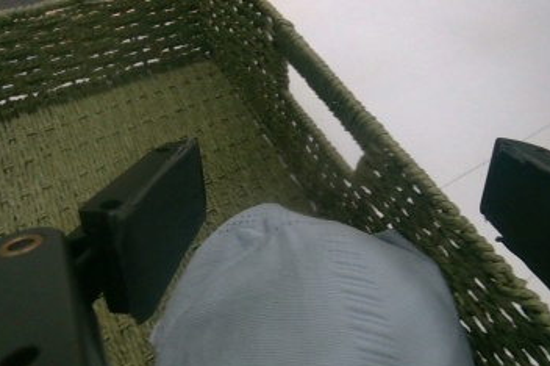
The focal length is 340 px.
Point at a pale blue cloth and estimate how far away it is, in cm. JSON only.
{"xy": [310, 302], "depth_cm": 13.0}
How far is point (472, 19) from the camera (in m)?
0.42
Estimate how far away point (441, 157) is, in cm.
30.2
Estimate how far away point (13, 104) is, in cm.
27.2
